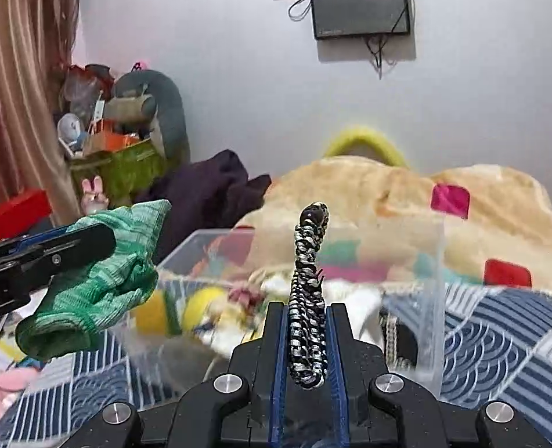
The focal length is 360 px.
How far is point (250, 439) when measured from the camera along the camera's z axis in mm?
65

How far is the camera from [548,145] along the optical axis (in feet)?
3.845

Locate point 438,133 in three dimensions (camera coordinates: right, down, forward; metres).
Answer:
(0.679, -0.387, 1.370)

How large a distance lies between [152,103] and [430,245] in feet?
5.511

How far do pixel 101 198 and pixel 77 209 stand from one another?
0.750 meters

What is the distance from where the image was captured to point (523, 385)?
184 mm

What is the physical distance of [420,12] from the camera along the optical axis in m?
1.170

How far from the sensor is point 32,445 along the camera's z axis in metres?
0.225

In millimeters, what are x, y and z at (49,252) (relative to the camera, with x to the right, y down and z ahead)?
(-109, 13, 147)

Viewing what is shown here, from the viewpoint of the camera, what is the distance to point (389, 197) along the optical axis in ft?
2.394

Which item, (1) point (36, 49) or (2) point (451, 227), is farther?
(1) point (36, 49)

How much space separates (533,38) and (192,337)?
5.128ft

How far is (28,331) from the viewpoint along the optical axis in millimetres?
133

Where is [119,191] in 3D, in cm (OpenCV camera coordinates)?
(-72.8, -15.0, 155.9)

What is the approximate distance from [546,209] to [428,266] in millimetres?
559

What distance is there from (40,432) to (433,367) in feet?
1.118

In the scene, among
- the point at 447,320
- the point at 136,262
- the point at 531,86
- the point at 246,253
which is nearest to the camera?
the point at 136,262

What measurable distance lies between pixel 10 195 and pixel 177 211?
135.4cm

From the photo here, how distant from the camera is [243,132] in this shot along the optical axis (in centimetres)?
172.5

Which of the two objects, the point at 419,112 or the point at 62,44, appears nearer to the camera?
the point at 419,112

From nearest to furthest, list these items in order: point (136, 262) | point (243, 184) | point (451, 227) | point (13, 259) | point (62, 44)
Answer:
point (13, 259)
point (136, 262)
point (451, 227)
point (243, 184)
point (62, 44)

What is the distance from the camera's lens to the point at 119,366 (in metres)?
0.314

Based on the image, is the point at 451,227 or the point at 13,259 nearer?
the point at 13,259
